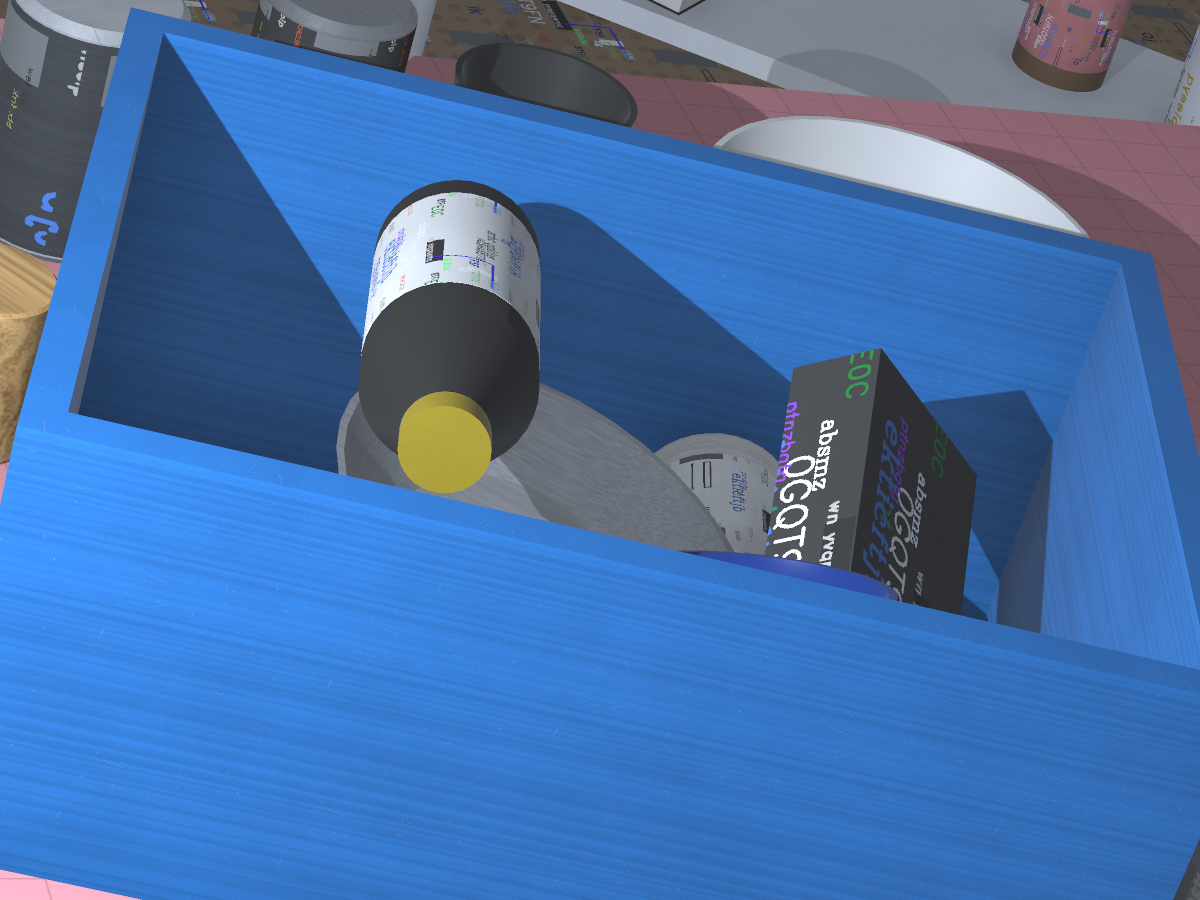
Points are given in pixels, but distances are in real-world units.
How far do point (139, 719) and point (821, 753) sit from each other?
0.219 metres

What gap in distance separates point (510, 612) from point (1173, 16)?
10.823ft

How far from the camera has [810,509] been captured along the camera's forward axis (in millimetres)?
1364

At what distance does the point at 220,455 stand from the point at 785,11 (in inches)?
61.36

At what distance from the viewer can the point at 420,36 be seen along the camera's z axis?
2.975m

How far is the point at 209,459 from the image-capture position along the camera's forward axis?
118.0 centimetres

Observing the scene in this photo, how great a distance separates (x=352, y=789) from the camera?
123.9cm

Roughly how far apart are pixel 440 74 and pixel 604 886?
661 mm

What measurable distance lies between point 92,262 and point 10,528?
11.4cm

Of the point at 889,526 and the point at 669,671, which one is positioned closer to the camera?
the point at 669,671

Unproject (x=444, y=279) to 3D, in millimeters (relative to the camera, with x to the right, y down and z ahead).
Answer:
(-52, -57, 1284)

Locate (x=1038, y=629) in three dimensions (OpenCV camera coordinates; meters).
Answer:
(0.167, 0.068, 1.457)

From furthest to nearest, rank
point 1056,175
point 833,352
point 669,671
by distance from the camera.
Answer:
point 1056,175, point 833,352, point 669,671

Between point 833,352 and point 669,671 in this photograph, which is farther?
point 833,352

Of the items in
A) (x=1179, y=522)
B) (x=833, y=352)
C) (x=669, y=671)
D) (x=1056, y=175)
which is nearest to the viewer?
(x=669, y=671)

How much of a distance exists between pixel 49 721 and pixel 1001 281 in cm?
43.4

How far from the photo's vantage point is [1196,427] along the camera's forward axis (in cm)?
173.0

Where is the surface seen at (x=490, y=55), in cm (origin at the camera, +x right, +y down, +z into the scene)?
(-4.8, -17.5, 169.4)

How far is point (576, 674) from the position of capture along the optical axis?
121.4 cm

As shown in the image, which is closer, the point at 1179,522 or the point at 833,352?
the point at 1179,522

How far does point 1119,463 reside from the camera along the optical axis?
139.5cm

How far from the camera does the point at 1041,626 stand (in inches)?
57.22

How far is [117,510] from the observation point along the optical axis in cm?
118.4
